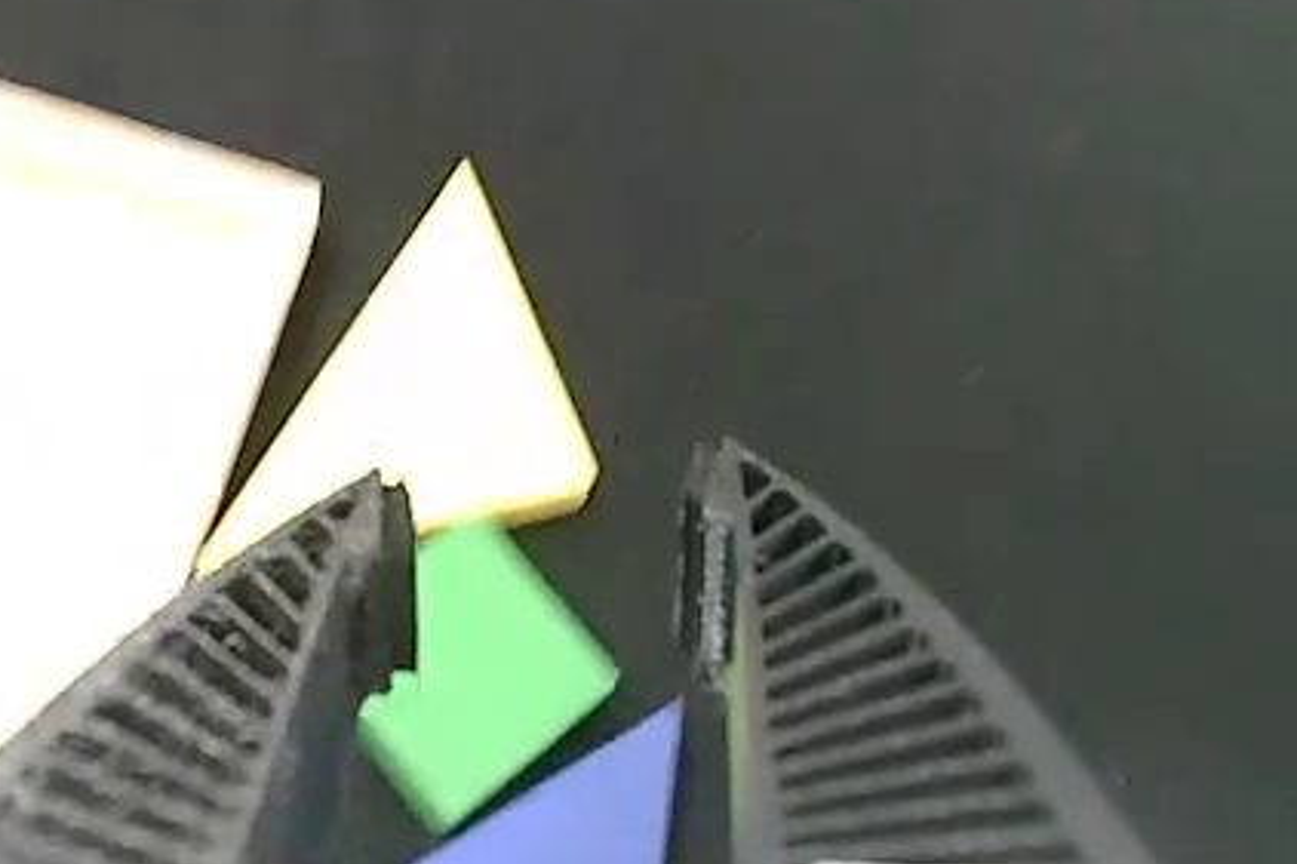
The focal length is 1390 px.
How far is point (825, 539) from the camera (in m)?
0.109
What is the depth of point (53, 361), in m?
0.233
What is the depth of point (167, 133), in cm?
26.5
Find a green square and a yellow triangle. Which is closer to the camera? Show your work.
Green square: at (490, 671), depth: about 21.8 cm
Yellow triangle: at (422, 376), depth: about 24.7 cm
Compare the depths: 21.8 < 24.7
Closer to the camera: green square
